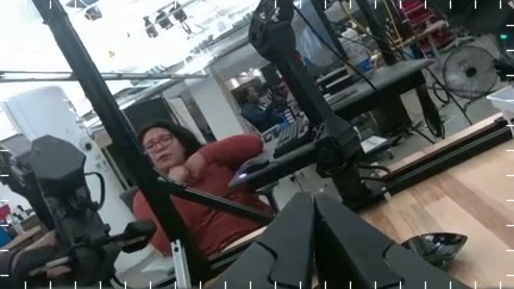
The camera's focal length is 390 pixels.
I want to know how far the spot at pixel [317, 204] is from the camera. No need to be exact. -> 10 centimetres
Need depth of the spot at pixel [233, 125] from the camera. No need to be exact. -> 474 centimetres
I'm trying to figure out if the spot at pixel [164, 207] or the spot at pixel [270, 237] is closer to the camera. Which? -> the spot at pixel [270, 237]
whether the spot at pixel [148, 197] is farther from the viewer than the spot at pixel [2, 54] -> nope
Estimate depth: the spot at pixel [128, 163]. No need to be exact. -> 75 centimetres
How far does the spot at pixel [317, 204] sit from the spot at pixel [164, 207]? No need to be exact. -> 69 centimetres
